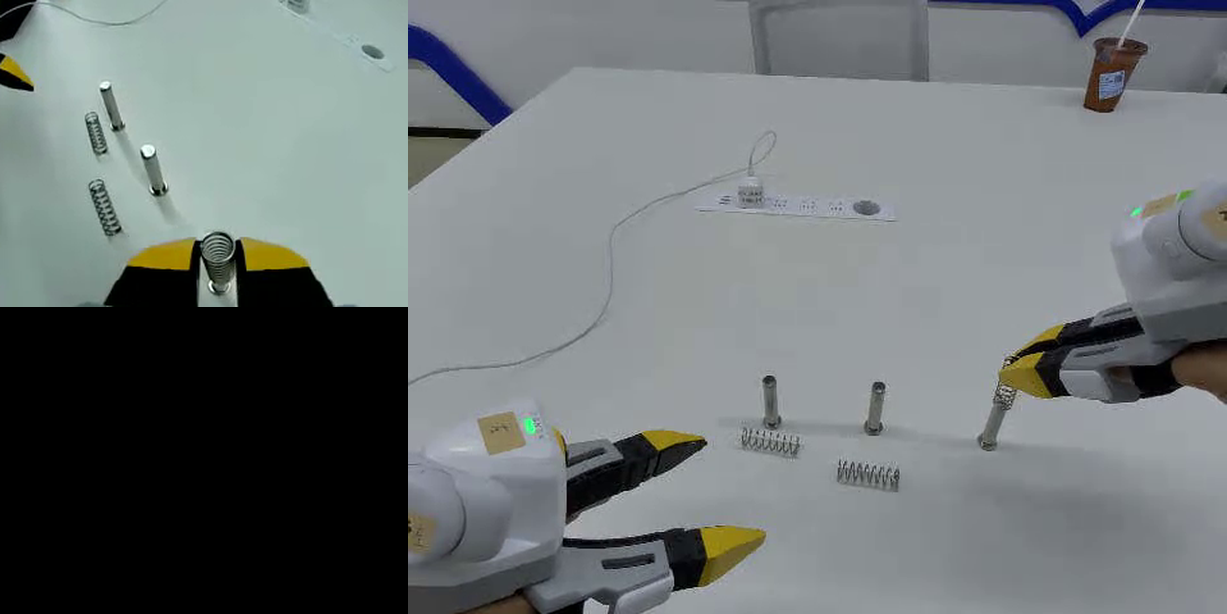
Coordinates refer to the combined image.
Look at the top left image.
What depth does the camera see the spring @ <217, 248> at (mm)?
124 mm
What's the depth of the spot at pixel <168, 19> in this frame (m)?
0.444 m
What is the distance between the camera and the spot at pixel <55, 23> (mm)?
463 mm
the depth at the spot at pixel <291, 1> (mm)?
446 mm
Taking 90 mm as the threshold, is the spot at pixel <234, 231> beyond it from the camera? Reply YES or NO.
YES
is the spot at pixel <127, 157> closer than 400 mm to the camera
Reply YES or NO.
YES
